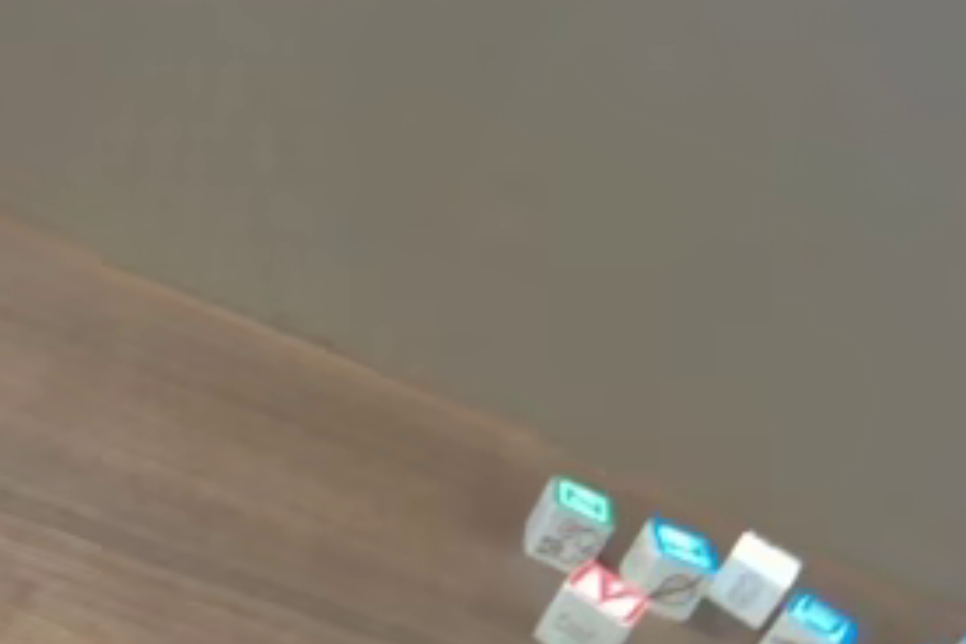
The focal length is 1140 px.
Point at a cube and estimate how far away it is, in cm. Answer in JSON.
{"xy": [572, 519], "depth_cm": 50.9}
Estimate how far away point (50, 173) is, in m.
0.60
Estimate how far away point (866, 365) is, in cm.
60.1
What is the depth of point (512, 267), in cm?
59.8
